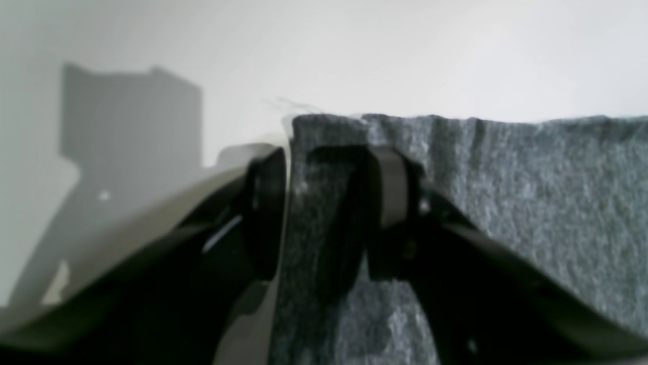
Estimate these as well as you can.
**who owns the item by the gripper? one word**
Unknown

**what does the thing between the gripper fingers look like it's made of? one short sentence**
It looks like a soft knit fabric.

**From the camera's point of view, which is nearer: the surface at column 317, row 216 or the surface at column 487, row 117? Tell me briefly.**
Going with the surface at column 317, row 216.

**Give the depth of the white counter located at column 362, row 45 relative to the camera. Tell me briefly.**
Roughly 11.8 cm.

**Taking 16 cm as the threshold, is the surface at column 519, row 93 beyond it from the camera? Yes or no?**
No

**the surface at column 302, row 154 further than 24 cm from cam
Yes or no?**
No

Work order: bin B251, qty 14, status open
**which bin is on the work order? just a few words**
bin B251

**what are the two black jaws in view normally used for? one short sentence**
They're used to grasp and hold objects.

